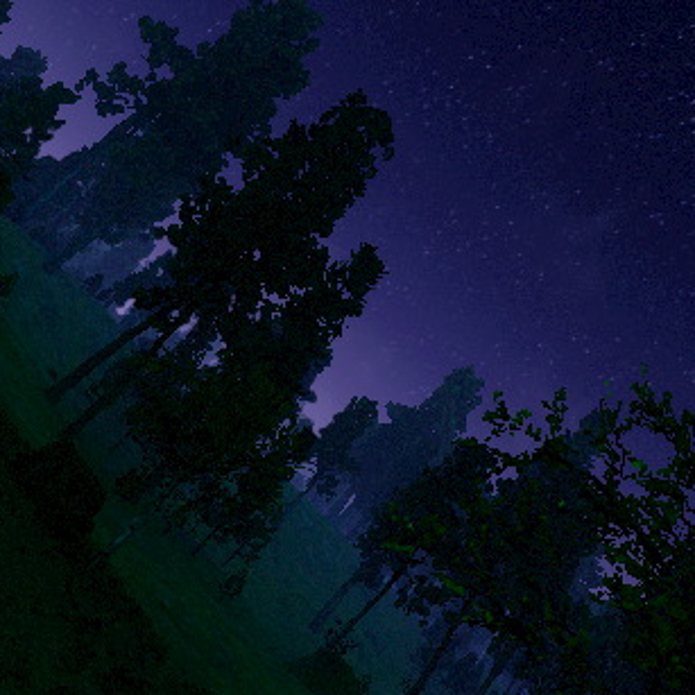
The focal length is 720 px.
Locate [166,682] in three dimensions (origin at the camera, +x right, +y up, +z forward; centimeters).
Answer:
(-646, -1229, 2852)

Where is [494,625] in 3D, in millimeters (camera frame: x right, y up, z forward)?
(2849, -5177, 13685)

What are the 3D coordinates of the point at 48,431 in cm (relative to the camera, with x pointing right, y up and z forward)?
(-2052, -563, 5392)

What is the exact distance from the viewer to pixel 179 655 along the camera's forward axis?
3805 cm

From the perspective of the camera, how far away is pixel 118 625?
28.2m

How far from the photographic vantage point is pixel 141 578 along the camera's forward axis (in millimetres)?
43656

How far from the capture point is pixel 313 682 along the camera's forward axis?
217 ft

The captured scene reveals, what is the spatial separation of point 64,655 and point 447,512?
6127 centimetres

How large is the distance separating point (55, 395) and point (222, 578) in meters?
25.9

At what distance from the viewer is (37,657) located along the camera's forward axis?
2095 cm

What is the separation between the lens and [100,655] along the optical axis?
2474 centimetres

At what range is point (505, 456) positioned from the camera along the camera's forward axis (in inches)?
624

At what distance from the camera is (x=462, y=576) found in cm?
7954

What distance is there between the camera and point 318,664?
68810mm
